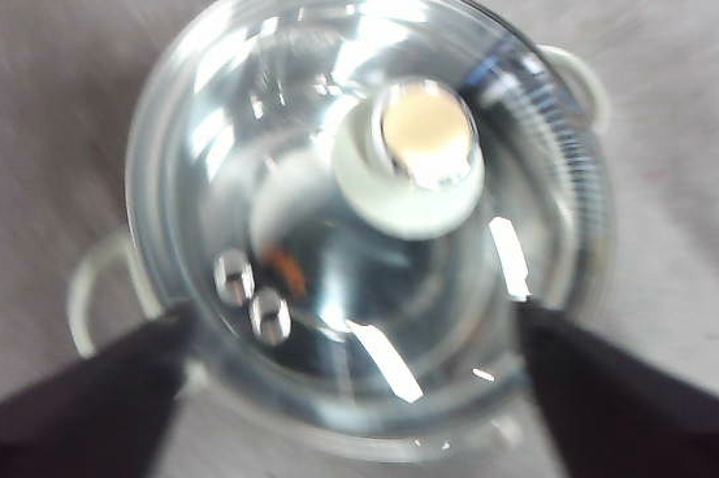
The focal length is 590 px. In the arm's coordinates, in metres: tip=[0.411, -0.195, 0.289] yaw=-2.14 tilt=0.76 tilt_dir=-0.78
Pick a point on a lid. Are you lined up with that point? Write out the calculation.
Lid: at (362, 165)
Going straight down, the gripper lands at: (295, 376)
Error right in the picture: about 0.021 m
Error up in the picture: about 0.082 m
Picture right, in the arm's axes = (cos(yaw), sin(yaw)) = (cos(-2.14), sin(-2.14)) = (-0.539, -0.842)
Picture up, in the arm's axes = (-sin(yaw), cos(yaw)) = (0.842, -0.539)
Move = error right * picture right + error up * picture up = 0.021 * (-0.539, -0.842) + 0.082 * (0.842, -0.539) = (0.058, -0.062) m
Goal = tip + move = (0.411, -0.195) + (0.058, -0.062) = (0.469, -0.257) m
Distance to move = sqrt(0.058^2 + (-0.062)^2) = 0.085 m
Lined up (within 0.02 m)? 0.085 >= 0.02, so no
